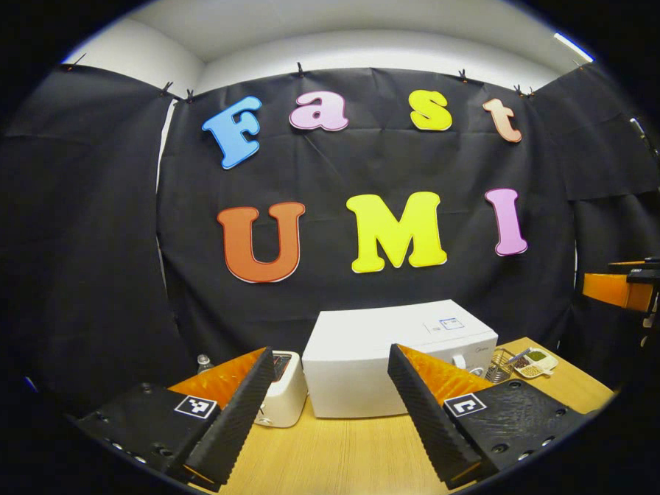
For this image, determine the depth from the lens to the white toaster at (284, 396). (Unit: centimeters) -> 36.5 centimeters
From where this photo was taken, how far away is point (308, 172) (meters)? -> 0.747 meters
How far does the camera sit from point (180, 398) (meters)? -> 0.064 meters
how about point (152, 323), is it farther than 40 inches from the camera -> no
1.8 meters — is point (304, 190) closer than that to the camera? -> yes
